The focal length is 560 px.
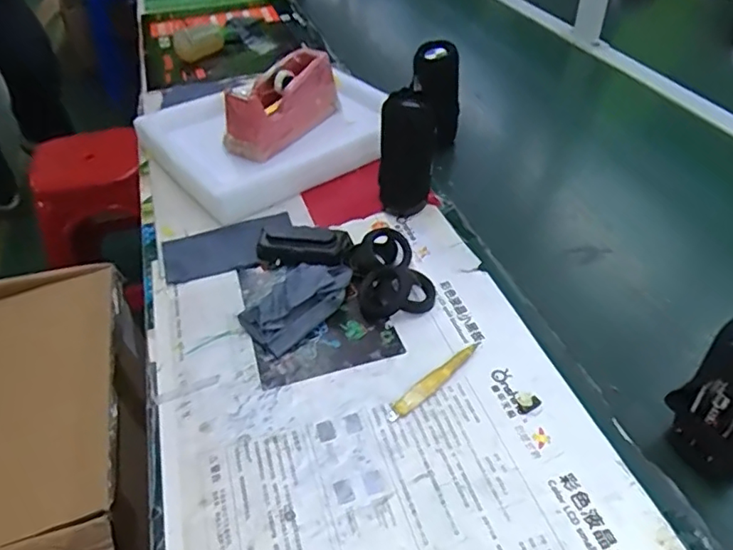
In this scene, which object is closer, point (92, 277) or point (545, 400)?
point (545, 400)

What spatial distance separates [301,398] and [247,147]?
442 millimetres

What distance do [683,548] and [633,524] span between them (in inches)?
1.37

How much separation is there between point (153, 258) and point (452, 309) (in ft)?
1.231

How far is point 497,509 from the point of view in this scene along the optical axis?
0.443 metres

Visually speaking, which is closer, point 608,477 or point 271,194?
point 608,477

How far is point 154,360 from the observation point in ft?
1.887

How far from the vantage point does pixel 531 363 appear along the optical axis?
1.815 ft

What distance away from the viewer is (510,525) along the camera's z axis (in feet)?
1.417

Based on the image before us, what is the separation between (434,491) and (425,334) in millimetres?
170

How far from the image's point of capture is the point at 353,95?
950mm

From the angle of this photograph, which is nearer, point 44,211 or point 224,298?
point 224,298

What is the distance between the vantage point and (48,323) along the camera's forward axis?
2.657 feet

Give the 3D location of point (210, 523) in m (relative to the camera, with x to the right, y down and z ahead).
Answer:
(-0.124, 0.197, 0.447)

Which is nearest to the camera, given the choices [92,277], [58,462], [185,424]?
[185,424]

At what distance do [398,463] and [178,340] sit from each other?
26.7 centimetres

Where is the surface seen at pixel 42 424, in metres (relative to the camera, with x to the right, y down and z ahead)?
(-0.538, 0.249, 0.934)

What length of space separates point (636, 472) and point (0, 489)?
3.307 ft

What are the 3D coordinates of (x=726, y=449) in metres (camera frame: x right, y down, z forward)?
(0.278, 0.135, 0.434)

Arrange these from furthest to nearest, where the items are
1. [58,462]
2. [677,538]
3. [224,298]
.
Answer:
1. [58,462]
2. [224,298]
3. [677,538]

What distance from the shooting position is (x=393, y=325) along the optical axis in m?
0.591

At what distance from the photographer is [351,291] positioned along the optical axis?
24.94 inches

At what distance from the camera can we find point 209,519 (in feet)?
1.476
